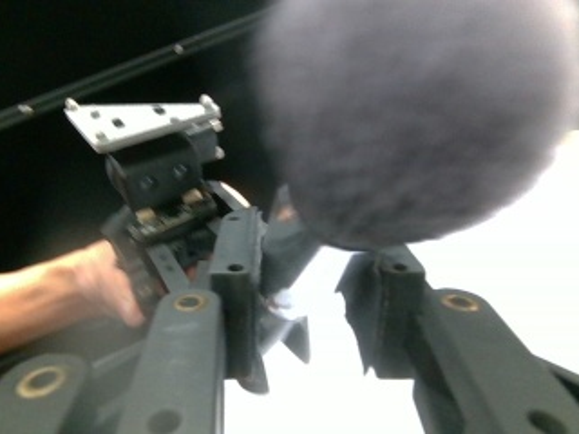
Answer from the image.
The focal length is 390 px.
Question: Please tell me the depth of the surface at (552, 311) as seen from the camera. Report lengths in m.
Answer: 0.264

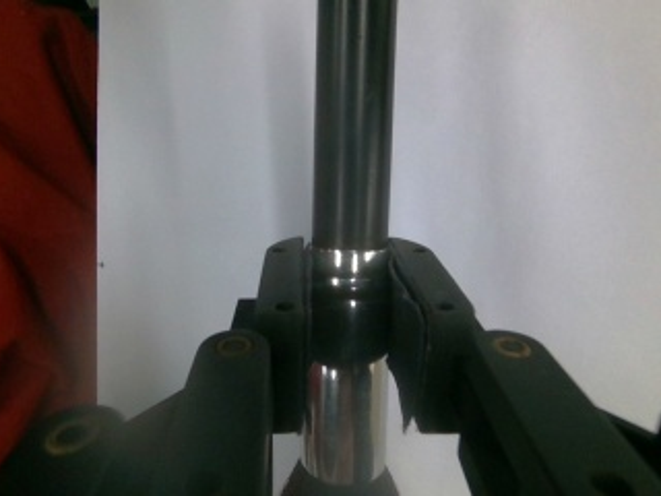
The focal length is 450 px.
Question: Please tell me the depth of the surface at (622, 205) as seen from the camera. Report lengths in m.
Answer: 0.176

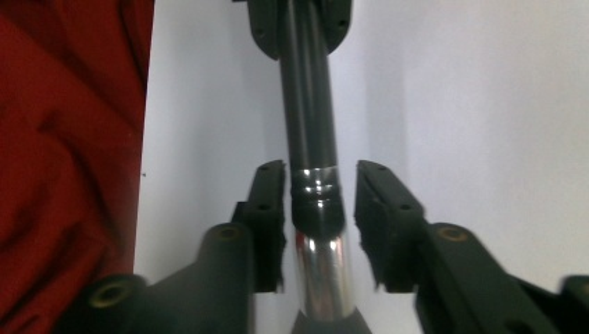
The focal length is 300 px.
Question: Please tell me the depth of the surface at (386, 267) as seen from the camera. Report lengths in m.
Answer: 0.072

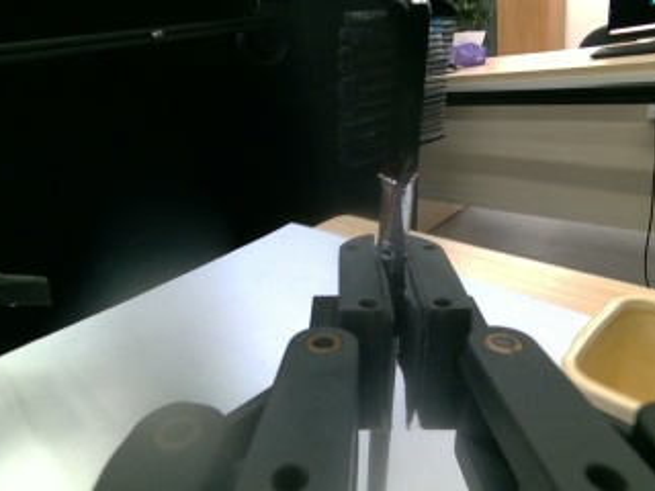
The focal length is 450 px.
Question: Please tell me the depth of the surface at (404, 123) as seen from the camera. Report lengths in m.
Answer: 0.085

